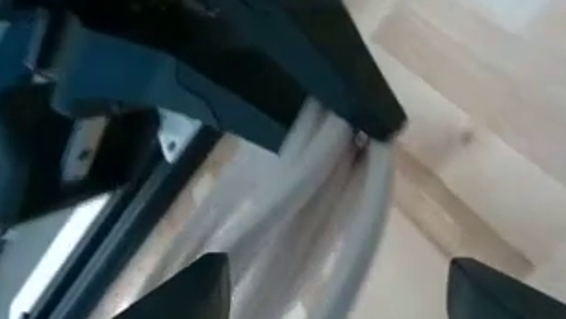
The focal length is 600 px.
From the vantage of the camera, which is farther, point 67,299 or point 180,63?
point 67,299

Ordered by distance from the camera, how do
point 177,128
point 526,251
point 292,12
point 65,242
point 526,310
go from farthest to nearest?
1. point 65,242
2. point 177,128
3. point 526,251
4. point 292,12
5. point 526,310

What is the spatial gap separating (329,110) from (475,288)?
79mm

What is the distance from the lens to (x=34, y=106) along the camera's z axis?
0.189 metres

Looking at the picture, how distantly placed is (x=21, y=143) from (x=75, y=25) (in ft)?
0.164

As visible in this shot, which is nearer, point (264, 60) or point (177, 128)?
point (264, 60)

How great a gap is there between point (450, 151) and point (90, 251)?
0.387m

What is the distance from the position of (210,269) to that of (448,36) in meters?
0.276

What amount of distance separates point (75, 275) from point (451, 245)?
408mm

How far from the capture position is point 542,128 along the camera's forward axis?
26.3 centimetres

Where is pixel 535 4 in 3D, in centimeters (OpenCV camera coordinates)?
(12.5, -7.7, 29.8)

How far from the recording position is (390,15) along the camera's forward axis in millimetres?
390

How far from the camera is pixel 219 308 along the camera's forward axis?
0.096 meters

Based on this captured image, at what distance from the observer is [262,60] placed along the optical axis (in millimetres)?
182

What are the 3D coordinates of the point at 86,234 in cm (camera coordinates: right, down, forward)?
(-19.1, 7.3, 58.1)

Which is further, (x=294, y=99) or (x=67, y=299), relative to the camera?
(x=67, y=299)

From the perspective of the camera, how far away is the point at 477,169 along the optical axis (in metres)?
0.279

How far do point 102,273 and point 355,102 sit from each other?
427mm

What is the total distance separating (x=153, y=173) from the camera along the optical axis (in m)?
0.516

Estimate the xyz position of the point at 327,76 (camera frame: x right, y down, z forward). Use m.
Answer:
(0.011, -0.021, 0.154)

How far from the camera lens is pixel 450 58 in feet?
1.075

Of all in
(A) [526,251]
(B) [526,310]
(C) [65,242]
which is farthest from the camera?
(C) [65,242]

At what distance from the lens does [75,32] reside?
0.164m
